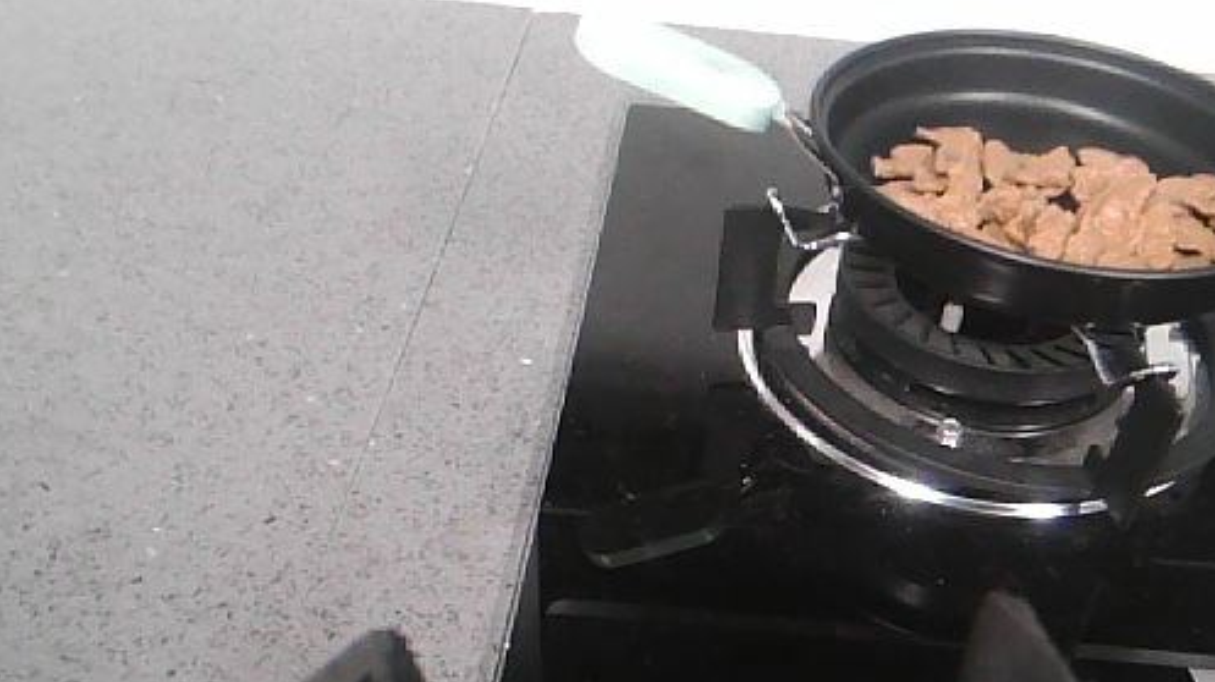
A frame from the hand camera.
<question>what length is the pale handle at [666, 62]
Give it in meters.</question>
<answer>0.065 m or so.</answer>
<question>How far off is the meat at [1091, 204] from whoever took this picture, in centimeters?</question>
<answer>Its depth is about 39.2 cm.</answer>
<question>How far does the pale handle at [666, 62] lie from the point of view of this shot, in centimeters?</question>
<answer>Somewhere near 35.3 cm.</answer>
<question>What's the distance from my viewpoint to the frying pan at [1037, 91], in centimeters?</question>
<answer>It's roughly 45.7 cm from the lens.</answer>
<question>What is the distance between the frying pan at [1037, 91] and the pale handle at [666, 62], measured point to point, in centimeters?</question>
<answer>roughly 17.3 cm</answer>
